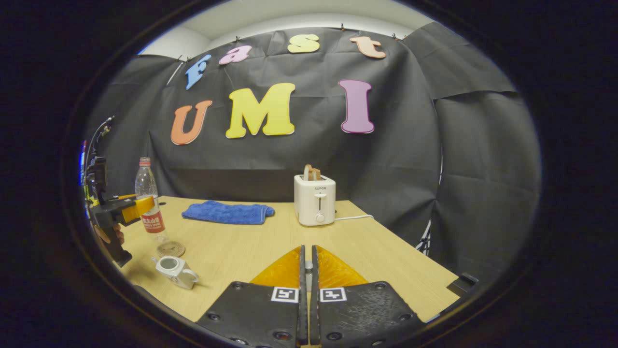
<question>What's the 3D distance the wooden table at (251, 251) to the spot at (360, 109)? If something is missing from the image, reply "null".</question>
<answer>74.5cm.</answer>
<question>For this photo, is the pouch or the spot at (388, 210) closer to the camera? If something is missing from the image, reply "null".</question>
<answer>null</answer>
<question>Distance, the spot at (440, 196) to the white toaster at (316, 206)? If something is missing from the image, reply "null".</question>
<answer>62.4cm.</answer>
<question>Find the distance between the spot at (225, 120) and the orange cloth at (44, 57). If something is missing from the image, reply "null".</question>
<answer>null</answer>
